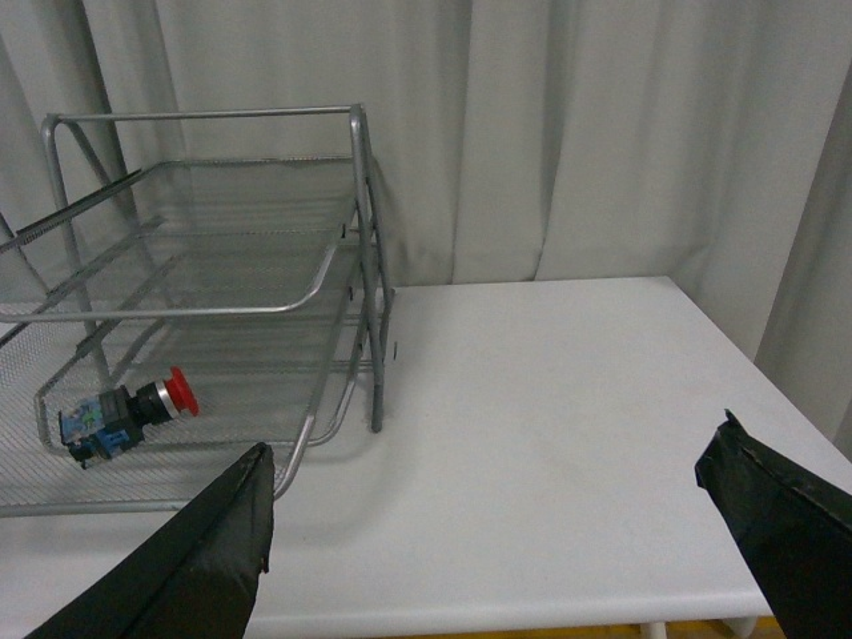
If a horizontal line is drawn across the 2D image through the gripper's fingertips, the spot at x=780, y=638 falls below it.
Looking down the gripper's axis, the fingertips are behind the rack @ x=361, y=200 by 41 cm.
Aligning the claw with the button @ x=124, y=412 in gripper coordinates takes 21 cm left and 15 cm down.
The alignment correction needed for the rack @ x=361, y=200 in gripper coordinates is 7 cm left and 8 cm down.
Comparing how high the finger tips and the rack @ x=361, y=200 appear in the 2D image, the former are lower.
